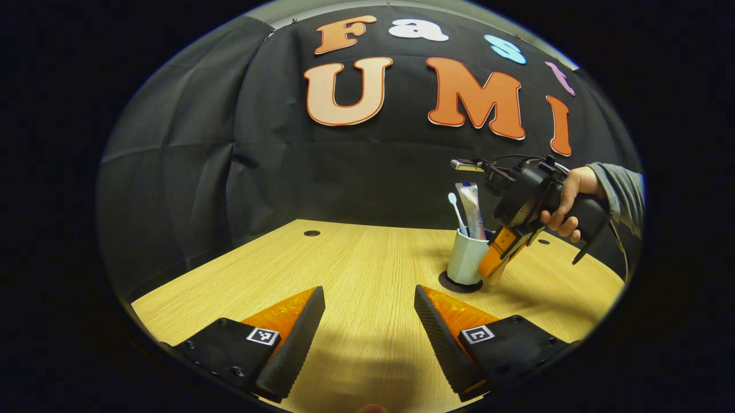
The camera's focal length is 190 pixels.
Query: Which one's further back, the point at 351,198 or the point at 353,129?
Result: The point at 351,198
Query: In this image, which is closer: the point at 279,254 or the point at 283,226?
Result: The point at 279,254
Query: how far the point at 353,129 from the point at 492,123
In centimetres, please.
Result: 46.2 cm
Query: Can you tell how far the point at 492,123 is from the camera? In centimetres, please.
Result: 42.6 cm
